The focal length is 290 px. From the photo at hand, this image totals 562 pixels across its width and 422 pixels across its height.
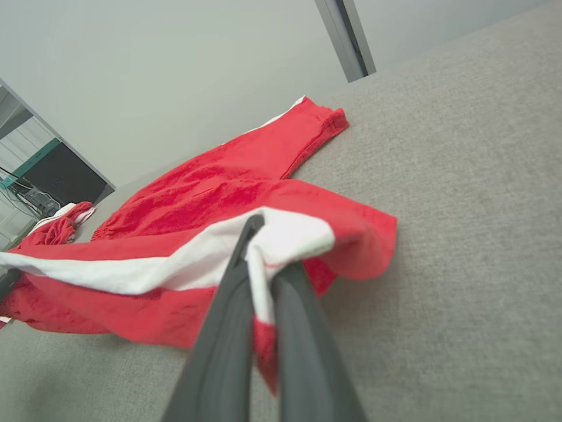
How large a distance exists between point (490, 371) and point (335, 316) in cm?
6.9

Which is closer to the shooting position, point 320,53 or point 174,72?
point 320,53

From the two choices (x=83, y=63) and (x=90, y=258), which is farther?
(x=83, y=63)

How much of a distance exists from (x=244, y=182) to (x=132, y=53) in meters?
0.683

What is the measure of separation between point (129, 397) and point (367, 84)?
0.377 metres

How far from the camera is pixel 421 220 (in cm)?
16.8

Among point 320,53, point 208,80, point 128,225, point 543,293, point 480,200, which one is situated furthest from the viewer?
point 208,80

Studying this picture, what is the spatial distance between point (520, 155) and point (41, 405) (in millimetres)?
417

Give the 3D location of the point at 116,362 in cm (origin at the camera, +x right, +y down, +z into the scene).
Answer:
(-13.2, 12.1, 22.0)

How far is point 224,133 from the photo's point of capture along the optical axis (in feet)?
2.699

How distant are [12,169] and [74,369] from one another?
2997mm

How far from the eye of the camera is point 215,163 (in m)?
0.345

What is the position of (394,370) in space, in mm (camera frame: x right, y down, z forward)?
(50, 70, 127)

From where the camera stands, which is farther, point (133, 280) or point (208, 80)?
point (208, 80)

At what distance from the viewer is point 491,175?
0.165 m

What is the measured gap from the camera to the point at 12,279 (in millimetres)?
196

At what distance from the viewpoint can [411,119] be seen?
0.770 ft

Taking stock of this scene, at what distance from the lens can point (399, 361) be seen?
5.03 inches

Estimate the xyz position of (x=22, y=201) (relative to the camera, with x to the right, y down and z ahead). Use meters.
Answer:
(-1.681, -0.063, 1.743)

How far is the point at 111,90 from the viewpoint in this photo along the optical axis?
31.37 inches

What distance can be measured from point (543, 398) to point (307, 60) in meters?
0.671

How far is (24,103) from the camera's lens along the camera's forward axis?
899 mm

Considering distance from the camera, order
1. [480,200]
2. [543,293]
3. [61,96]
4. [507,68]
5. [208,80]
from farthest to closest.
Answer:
[61,96] → [208,80] → [507,68] → [480,200] → [543,293]
